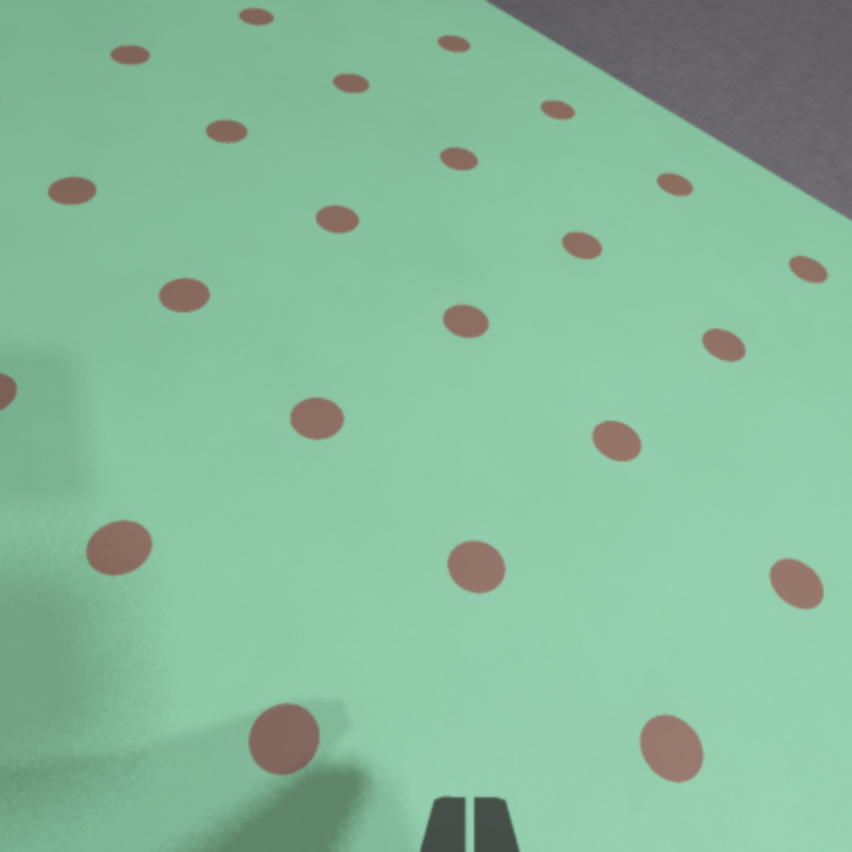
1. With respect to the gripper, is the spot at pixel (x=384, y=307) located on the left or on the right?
left
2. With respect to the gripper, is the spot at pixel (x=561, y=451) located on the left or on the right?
right
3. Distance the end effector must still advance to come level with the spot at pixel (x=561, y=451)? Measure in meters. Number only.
0.096
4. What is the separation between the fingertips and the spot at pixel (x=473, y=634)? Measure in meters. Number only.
0.059
